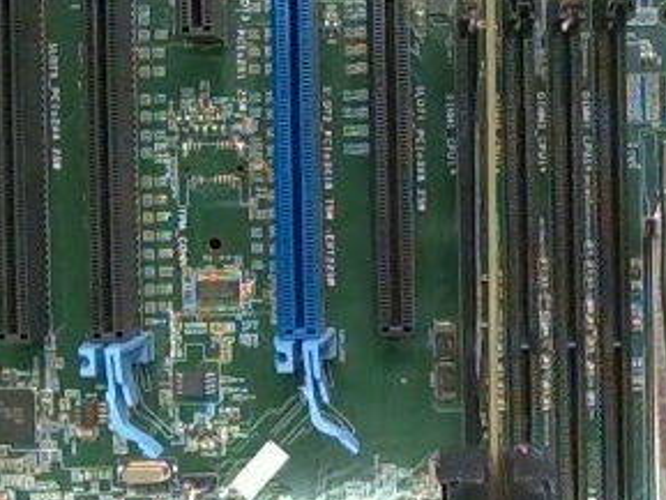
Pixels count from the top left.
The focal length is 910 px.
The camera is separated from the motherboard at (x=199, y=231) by 20.8 centimeters.
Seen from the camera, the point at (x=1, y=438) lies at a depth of 21.7 centimeters.
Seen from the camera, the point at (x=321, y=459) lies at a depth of 21.0 centimeters.
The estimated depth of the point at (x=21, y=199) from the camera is 20.7 centimeters.
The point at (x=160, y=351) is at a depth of 21.1 centimeters.
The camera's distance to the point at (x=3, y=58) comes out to 20.4 centimeters.
